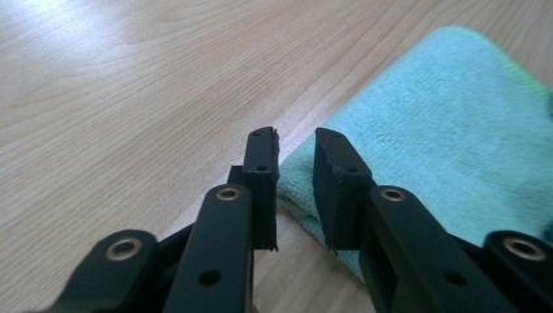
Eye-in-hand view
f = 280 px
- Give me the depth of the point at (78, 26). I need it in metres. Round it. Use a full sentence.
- The distance between the camera and the point at (78, 26) comes out to 0.17 meters.
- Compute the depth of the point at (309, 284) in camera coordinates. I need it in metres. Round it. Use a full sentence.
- The camera depth at the point at (309, 284) is 0.11 meters.
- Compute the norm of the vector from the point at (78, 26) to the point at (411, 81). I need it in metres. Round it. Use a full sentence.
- Going straight from the point at (78, 26) to the point at (411, 81) covers 0.19 meters.
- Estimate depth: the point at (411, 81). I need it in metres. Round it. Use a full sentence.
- Seen from the camera, the point at (411, 81) lies at a depth of 0.14 meters.
